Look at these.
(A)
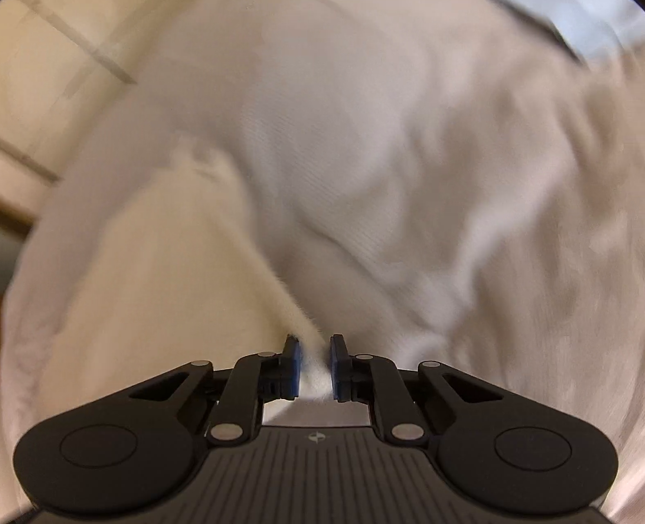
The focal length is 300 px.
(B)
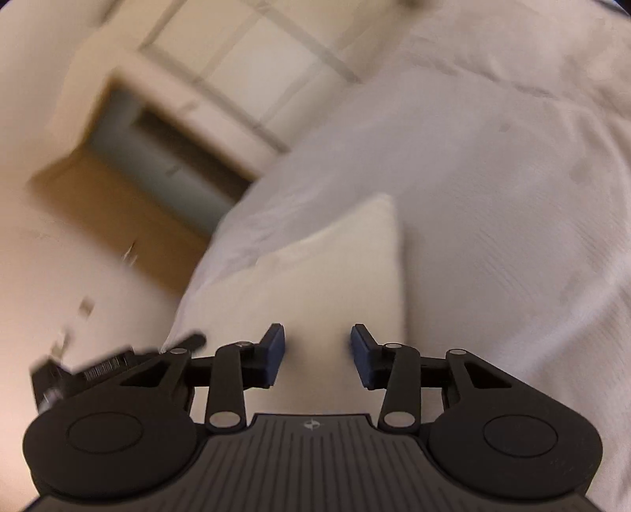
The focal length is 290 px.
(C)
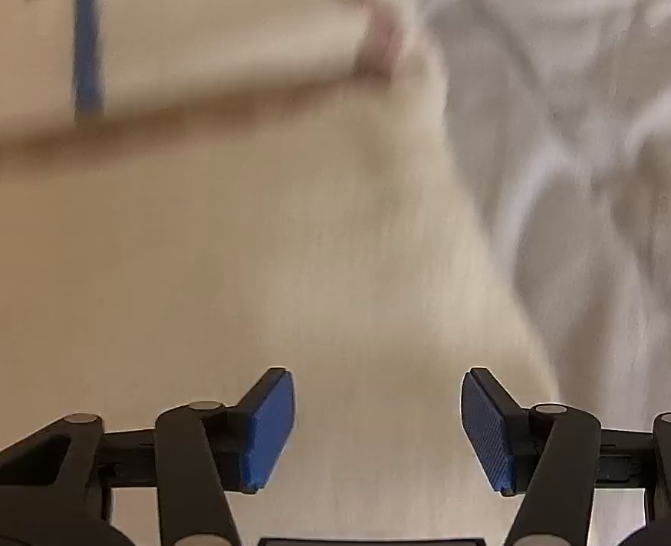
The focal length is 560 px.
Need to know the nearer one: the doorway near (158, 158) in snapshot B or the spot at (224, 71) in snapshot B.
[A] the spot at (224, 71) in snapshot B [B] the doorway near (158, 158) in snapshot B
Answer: [A]
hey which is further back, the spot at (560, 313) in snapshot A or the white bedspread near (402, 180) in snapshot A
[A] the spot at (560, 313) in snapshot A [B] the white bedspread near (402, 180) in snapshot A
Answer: [B]
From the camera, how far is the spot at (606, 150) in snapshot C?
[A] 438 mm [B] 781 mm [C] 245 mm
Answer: [C]
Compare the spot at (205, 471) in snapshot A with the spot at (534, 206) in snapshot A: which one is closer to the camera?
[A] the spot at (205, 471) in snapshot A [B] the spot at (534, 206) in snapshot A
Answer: [A]
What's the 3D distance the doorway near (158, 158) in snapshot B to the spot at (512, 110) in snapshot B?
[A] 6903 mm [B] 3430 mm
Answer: [B]
